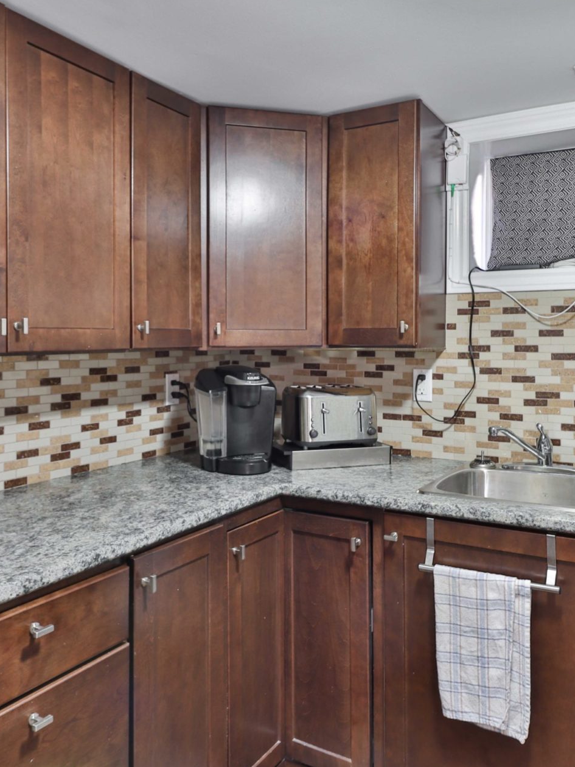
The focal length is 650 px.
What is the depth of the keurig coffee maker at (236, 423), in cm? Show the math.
Edges: (234, 364), (234, 474)
Real size ≈ 37.8 cm
Size in pixels = 474 - 364 = 110 px
Depth = focal length * real size / size in pixels = 650 * 37.8 / 110 = 223.4 cm
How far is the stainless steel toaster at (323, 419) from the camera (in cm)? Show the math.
Edges: (281, 417), (376, 413)
Real size ≈ 34.6 cm
Size in pixels = sqrt((376 - 281)^2 + (417 - 413)^2) = 95 px
Depth = focal length * real size / size in pixels = 650 * 34.6 / 95 = 236.7 cm
